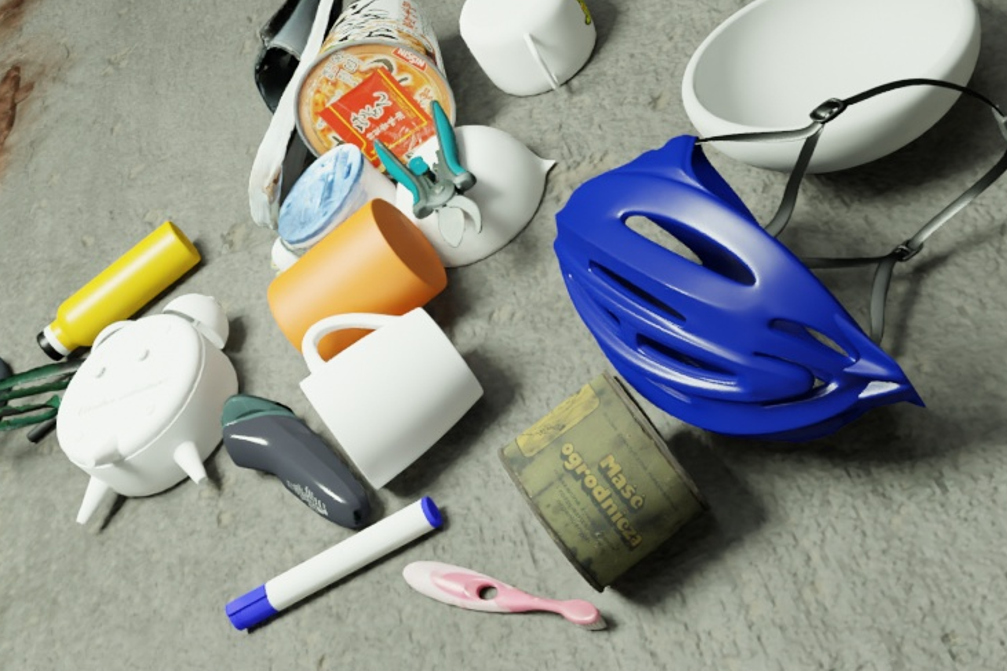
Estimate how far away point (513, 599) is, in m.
0.68
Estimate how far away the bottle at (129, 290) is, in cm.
104.4
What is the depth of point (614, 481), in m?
0.62
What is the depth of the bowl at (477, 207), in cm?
91.2
